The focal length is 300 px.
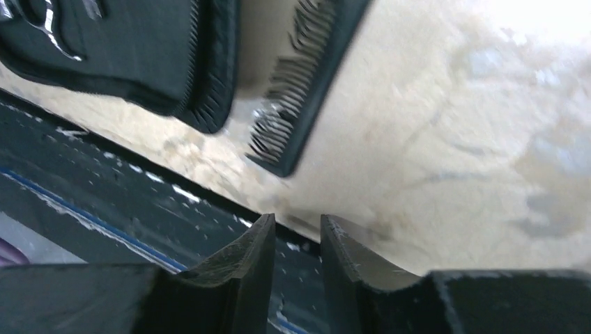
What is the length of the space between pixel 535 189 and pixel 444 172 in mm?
32

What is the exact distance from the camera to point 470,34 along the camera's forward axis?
0.100 m

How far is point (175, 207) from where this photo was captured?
0.182m

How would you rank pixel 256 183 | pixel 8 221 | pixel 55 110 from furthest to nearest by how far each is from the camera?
pixel 8 221
pixel 55 110
pixel 256 183

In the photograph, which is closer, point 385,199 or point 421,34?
point 421,34

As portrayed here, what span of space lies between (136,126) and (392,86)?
5.52 inches

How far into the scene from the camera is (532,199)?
0.115 meters

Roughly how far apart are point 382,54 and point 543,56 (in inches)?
2.00

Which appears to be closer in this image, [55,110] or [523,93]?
[523,93]

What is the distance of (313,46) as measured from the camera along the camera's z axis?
0.119 metres

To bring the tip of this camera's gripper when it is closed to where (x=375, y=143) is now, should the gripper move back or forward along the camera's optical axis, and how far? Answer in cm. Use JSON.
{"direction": "back", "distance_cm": 2.1}

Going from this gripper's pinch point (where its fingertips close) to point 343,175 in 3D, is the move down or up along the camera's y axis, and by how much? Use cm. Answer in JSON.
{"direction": "up", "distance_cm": 2.4}

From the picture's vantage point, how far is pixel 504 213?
120 millimetres

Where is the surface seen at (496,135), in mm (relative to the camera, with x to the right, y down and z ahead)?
(71, -13, 110)

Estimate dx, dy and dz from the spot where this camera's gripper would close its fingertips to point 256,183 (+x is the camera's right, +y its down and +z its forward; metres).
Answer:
(-0.021, -0.020, 0.009)

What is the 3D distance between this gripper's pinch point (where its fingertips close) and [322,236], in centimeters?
1.4

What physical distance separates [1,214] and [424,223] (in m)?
0.337

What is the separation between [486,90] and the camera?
105 mm

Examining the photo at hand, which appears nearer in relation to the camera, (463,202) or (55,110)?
(463,202)

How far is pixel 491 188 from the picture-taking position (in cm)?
11.8

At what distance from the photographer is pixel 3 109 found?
0.202 meters

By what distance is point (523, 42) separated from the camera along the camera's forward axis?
9.6 cm

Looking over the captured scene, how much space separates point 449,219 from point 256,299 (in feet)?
0.289

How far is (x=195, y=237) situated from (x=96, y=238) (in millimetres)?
93

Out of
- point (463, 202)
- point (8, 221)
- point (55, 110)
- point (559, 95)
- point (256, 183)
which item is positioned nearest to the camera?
point (559, 95)

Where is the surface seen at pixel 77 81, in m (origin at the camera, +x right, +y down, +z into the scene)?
(-0.121, -0.048, 0.161)

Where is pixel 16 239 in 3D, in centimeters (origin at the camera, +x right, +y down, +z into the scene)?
(-25.9, 6.2, 27.2)
